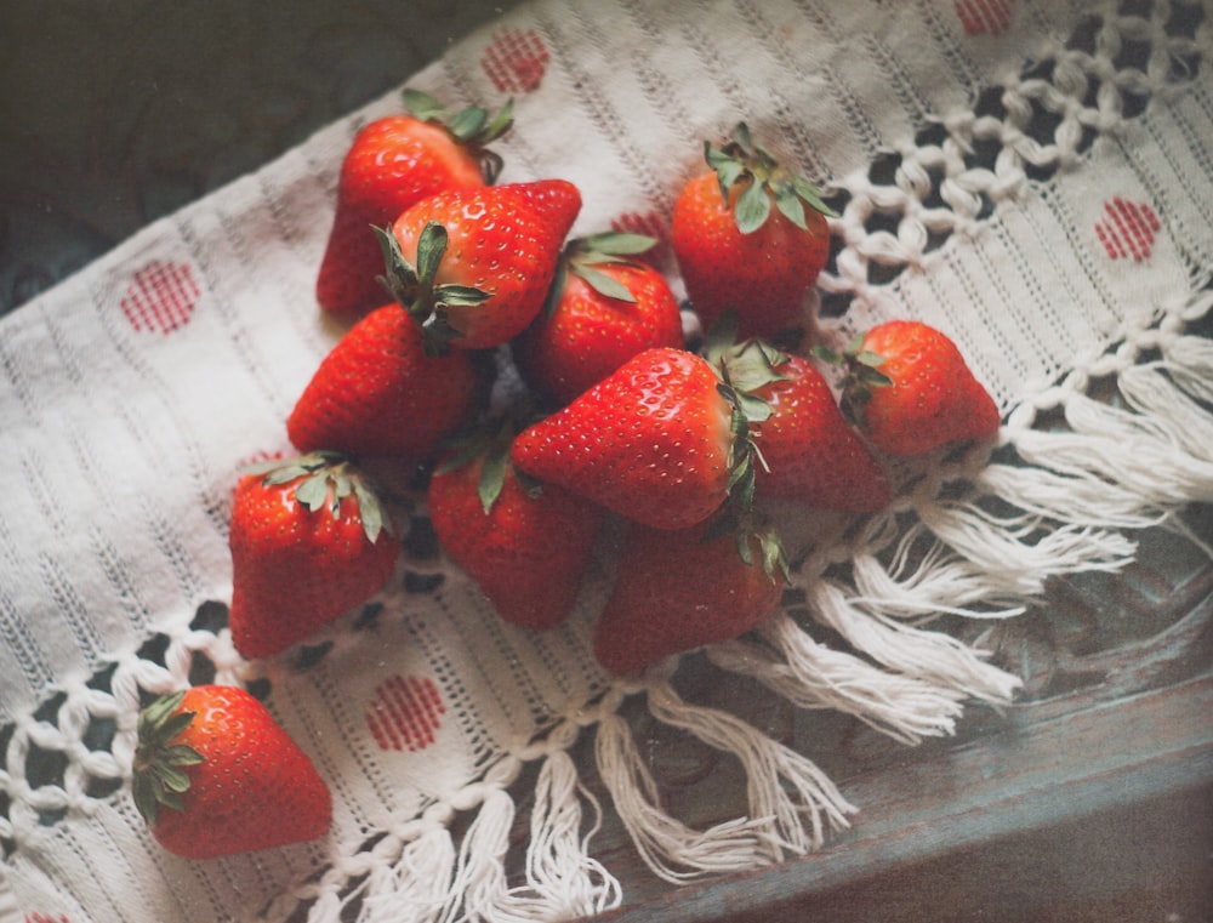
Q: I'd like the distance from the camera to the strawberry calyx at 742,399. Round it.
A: The depth is 29 centimeters.
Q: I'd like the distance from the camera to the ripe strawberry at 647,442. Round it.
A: The depth is 28 centimeters.
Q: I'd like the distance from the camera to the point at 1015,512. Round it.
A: The depth is 32 centimeters.
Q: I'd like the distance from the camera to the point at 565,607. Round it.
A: The depth is 32 centimeters.
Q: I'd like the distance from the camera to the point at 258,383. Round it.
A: The depth is 33 centimeters.
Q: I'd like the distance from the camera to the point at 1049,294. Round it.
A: The depth is 33 centimeters.
